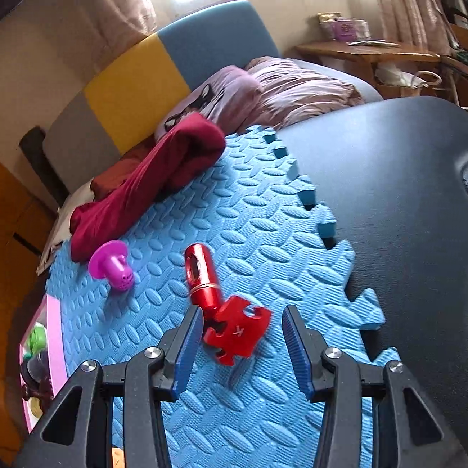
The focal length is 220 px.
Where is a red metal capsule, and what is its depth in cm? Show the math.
Pixel: (202, 278)
Edge pixels: (188, 284), (217, 278)
Span in the image = √((217 - 188)² + (284 - 278)²) = 30 px
Physical span ≈ 2.4 cm
Depth = focal length · physical span / span in the image = 220 · 2.4 / 30 = 17.6 cm
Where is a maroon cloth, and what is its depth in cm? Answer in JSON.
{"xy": [193, 145], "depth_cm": 24.2}
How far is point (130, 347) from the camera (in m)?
0.19
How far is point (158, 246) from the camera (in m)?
0.25
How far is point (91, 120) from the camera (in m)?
0.64
